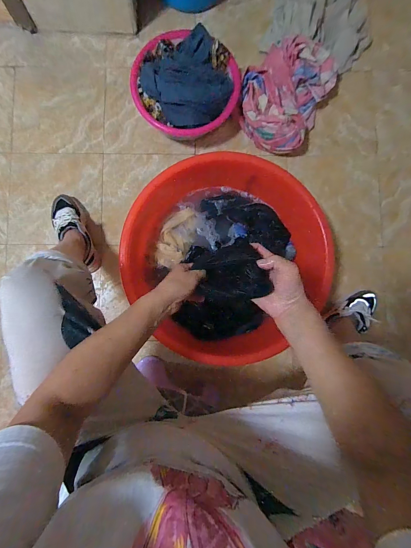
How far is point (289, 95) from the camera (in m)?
0.74
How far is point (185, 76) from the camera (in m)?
0.71
